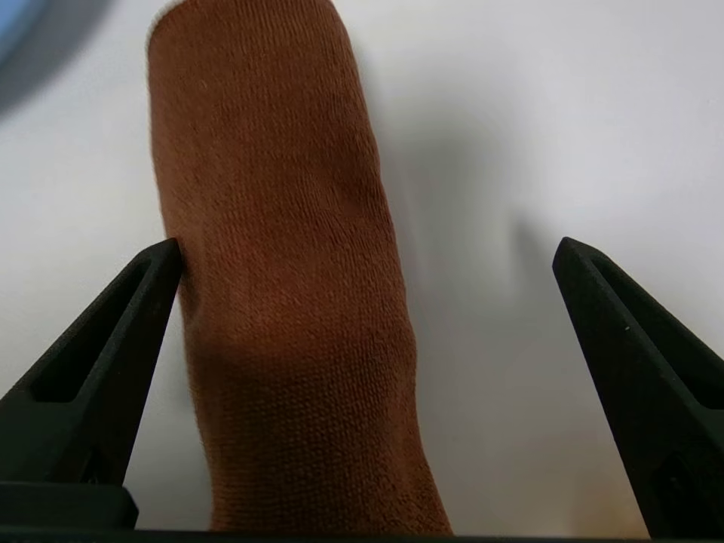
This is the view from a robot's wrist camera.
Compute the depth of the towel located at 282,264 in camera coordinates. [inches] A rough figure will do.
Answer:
Looks like 4 in.
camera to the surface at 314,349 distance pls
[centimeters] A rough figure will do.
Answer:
The camera is 11 cm from the surface at 314,349.
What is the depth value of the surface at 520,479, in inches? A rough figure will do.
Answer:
7 in from the camera.
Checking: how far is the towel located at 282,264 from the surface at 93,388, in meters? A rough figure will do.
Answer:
About 0.05 m, straight-line.
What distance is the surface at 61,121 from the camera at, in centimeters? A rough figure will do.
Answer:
Somewhere near 16 cm.
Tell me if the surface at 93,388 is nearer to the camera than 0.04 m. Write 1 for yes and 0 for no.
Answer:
0
